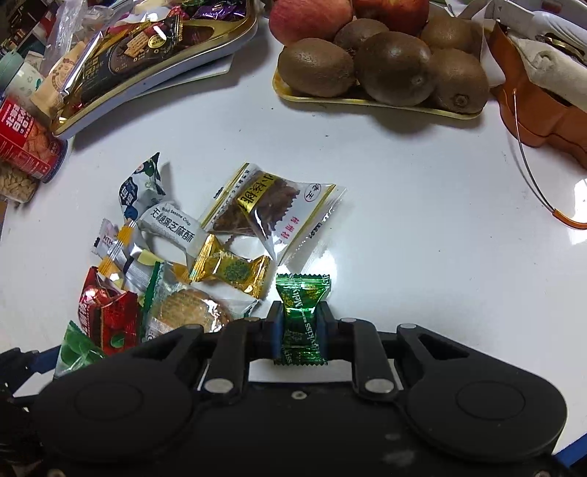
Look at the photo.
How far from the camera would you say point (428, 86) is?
5.9 in
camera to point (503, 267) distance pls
6.3 in
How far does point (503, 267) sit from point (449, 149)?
4.0 in
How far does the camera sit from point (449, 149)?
7.4 in
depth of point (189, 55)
7.8 in
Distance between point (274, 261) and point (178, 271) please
2.8 in
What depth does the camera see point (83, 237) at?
8.9 in
